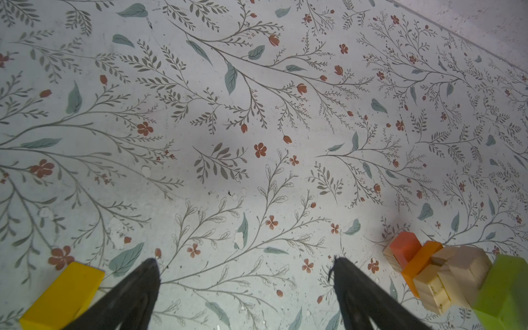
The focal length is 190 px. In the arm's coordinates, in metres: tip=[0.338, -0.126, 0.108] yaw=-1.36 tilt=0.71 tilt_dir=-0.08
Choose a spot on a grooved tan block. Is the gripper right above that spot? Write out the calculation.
Grooved tan block: pixel (462, 264)
Where the gripper would land: (222, 237)
Offset right in the image ≈ 0.202 m
Offset up in the image ≈ -0.018 m
Image right, in the arm's axes = (cos(yaw), sin(yaw)) = (cos(-1.36), sin(-1.36)) = (0.209, -0.978)
Image up, in the arm's axes = (-sin(yaw), cos(yaw)) = (0.978, 0.209)
Move = offset right × image right + offset up × image up = 0.202 × (0.209, -0.978) + (-0.018) × (0.978, 0.209) = (0.025, -0.201) m
New position = tip + move = (0.338, -0.126) + (0.025, -0.201) = (0.363, -0.327) m
Length of the move = √(0.025² + (-0.201)²) = 0.203 m
Lined up (within 0.02 m)? 0.203 ≥ 0.02, so no
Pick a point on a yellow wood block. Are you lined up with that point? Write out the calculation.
Yellow wood block: pixel (440, 257)
Where the gripper would land: (222, 237)
Offset right in the image ≈ 0.225 m
Offset up in the image ≈ -0.022 m
Image right, in the arm's axes = (cos(yaw), sin(yaw)) = (cos(-1.36), sin(-1.36)) = (0.209, -0.978)
Image up, in the arm's axes = (-sin(yaw), cos(yaw)) = (0.978, 0.209)
Move = offset right × image right + offset up × image up = 0.225 × (0.209, -0.978) + (-0.022) × (0.978, 0.209) = (0.026, -0.225) m
New position = tip + move = (0.338, -0.126) + (0.026, -0.225) = (0.364, -0.351) m
Length of the move = √(0.026² + (-0.225)²) = 0.226 m
Lined up (within 0.02 m)? 0.226 ≥ 0.02, so no
